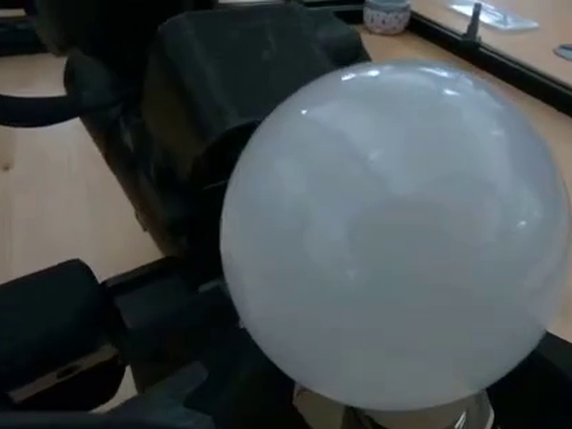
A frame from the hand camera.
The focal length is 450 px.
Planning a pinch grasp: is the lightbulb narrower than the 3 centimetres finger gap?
No
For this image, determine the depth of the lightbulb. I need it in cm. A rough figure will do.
7 centimetres
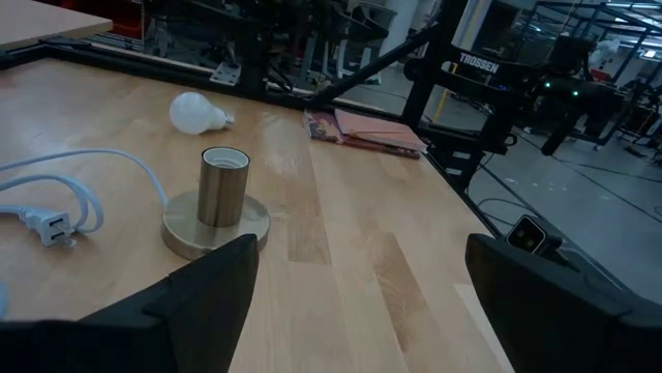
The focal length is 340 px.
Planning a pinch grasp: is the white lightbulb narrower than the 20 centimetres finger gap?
Yes
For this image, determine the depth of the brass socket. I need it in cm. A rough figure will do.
30 centimetres
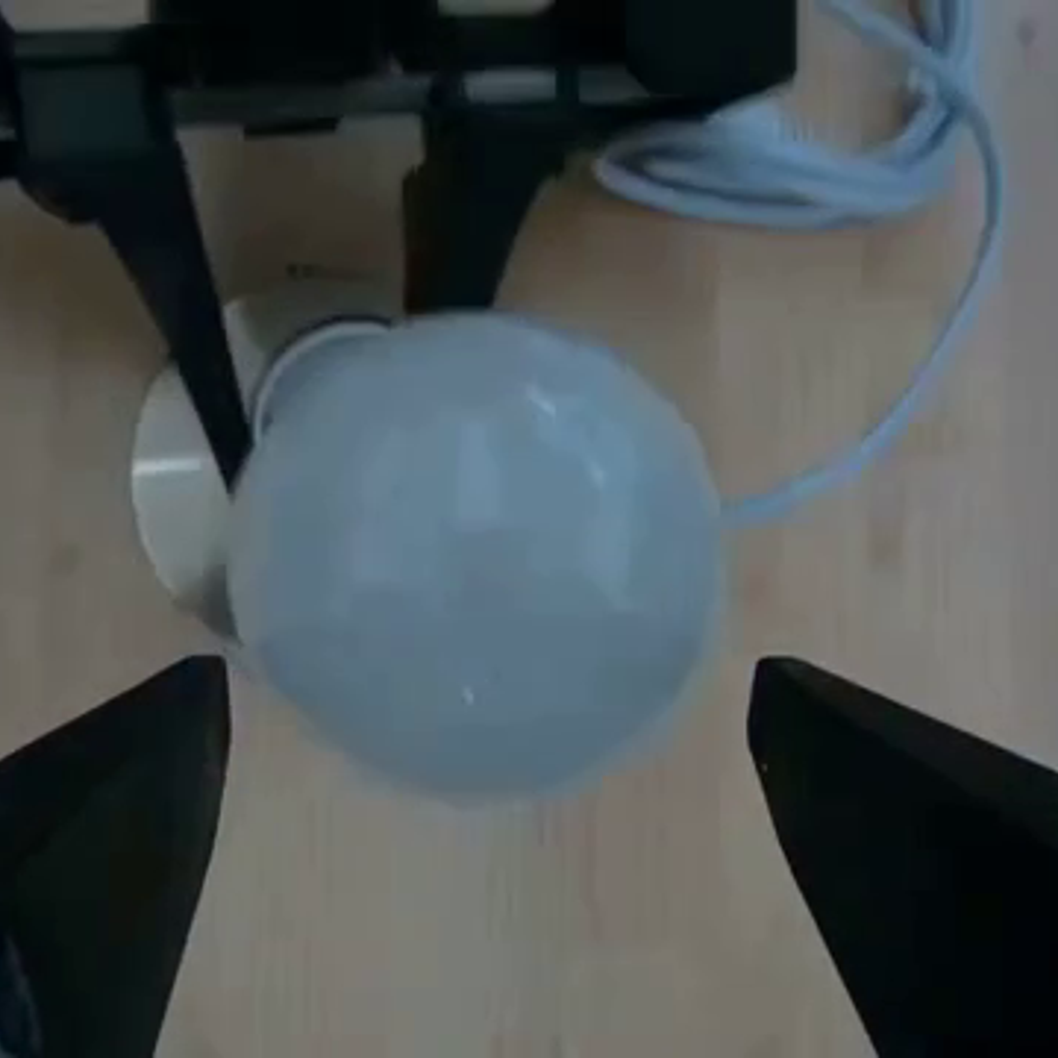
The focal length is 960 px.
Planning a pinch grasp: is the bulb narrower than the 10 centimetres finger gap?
Yes
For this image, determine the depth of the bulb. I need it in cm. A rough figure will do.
11 centimetres
